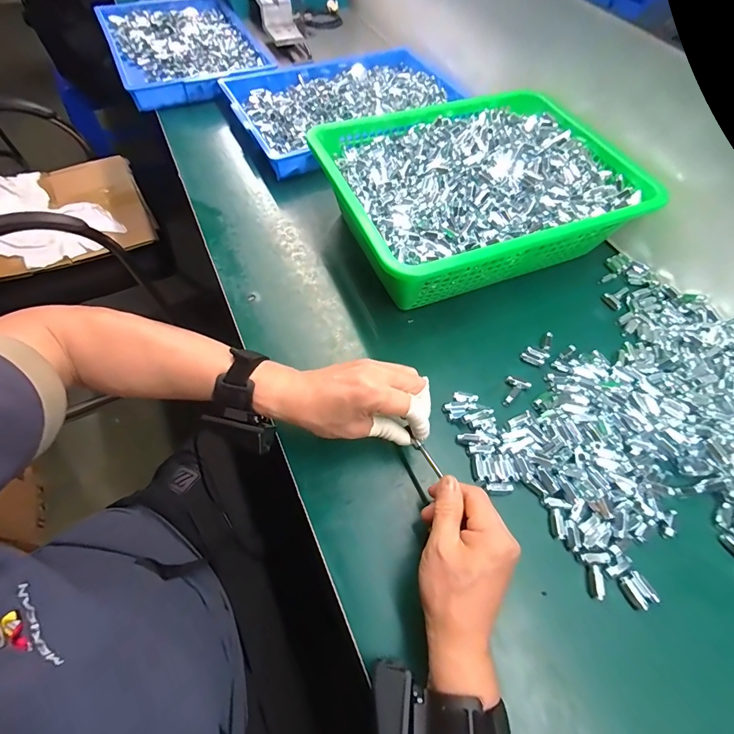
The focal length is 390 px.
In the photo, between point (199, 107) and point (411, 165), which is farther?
point (199, 107)

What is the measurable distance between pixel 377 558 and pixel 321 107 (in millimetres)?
764

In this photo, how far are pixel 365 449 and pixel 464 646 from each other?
19.1 centimetres

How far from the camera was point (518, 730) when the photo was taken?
0.303 metres

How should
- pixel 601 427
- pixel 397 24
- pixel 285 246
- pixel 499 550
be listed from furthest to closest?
pixel 397 24 → pixel 285 246 → pixel 601 427 → pixel 499 550

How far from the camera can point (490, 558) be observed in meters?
0.293

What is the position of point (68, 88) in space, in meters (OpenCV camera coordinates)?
(-1.006, -0.938, 1.299)

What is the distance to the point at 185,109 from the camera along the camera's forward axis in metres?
0.754

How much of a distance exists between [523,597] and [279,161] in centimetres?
66.3

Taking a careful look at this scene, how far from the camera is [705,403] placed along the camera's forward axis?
1.413ft

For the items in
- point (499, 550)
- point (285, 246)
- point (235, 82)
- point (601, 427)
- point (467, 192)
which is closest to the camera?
point (499, 550)

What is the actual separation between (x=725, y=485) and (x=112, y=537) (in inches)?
26.30

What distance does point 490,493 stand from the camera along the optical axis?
15.33 inches

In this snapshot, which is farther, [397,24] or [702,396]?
[397,24]

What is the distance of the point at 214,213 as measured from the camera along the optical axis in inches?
23.48

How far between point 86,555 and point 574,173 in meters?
0.755

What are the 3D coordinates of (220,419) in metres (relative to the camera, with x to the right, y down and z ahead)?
(-0.144, 0.051, 0.376)

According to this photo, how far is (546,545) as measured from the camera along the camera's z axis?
374 mm

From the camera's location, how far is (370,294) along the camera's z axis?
20.10 inches

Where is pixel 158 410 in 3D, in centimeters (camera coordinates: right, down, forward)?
(-65.2, 13.7, 120.6)

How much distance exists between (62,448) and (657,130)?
61.77 inches

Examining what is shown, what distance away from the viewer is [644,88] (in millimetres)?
515

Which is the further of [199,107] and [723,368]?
[199,107]
